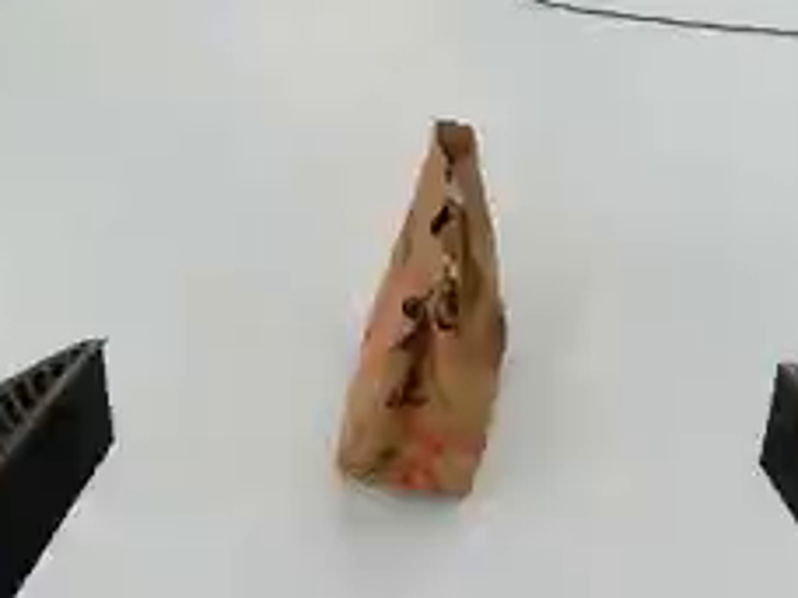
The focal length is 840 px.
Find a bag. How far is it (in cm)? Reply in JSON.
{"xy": [428, 330], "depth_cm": 95.4}
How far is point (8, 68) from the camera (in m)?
1.802
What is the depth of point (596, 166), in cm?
158.4
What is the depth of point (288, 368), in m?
1.216
